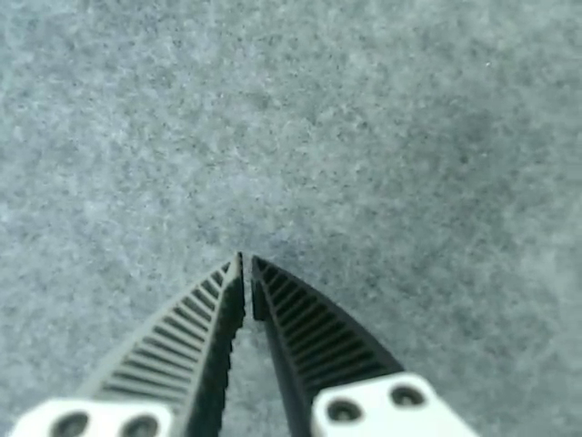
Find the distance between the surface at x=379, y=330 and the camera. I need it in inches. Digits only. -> 5.5
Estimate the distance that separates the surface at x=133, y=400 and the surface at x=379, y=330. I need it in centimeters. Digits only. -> 8.7
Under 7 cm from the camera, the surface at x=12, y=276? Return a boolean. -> false
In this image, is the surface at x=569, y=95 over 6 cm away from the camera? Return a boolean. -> true
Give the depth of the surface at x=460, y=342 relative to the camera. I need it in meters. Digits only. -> 0.142
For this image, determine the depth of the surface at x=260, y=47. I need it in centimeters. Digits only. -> 13.1
